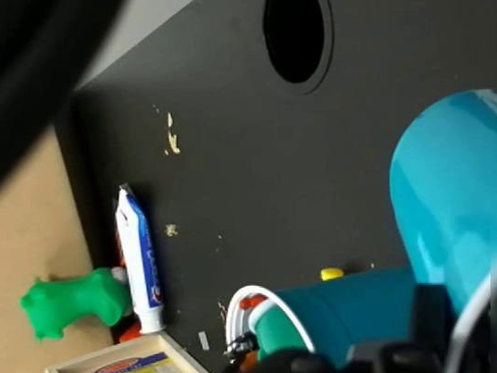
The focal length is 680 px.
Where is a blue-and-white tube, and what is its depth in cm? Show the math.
Pixel: (140, 255)
Opposite edges: (123, 185), (155, 331)
Size in the image = √((155 - 123)² + (331 - 185)²) = 149 px
True size ≈ 17.3 cm
Depth = focal length · true size / size in the image = 680 · 17.3 / 149 = 79.0 cm
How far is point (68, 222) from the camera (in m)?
0.855
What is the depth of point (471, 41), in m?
0.352
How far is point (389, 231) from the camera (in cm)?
43.6
